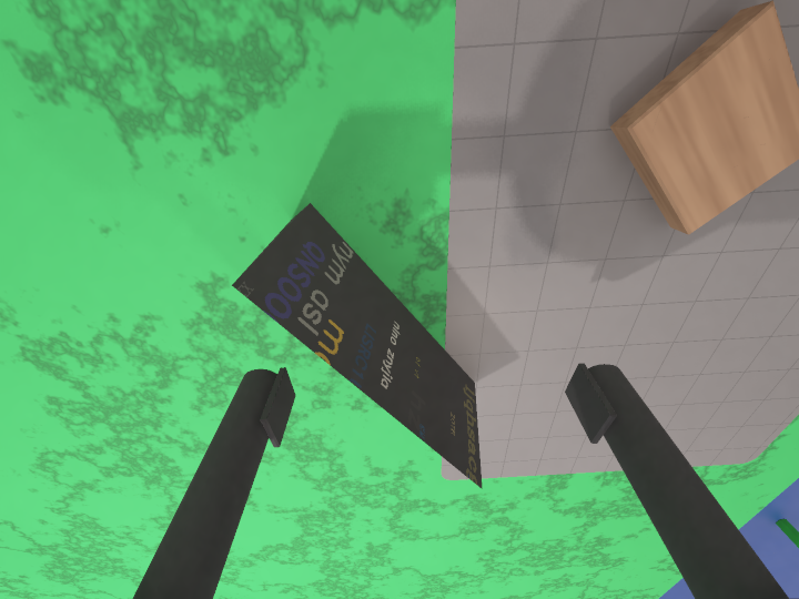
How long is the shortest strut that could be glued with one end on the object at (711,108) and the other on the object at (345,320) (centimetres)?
Around 10 centimeters.
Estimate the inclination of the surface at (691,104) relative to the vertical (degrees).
Around 90 degrees.
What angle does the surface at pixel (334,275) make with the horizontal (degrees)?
Around 79 degrees.
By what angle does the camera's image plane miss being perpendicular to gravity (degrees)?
Around 32 degrees.
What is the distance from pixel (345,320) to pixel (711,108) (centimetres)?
Around 13 centimeters.
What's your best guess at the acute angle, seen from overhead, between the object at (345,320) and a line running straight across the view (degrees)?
Around 52 degrees.
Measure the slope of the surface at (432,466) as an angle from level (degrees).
Around 0 degrees.
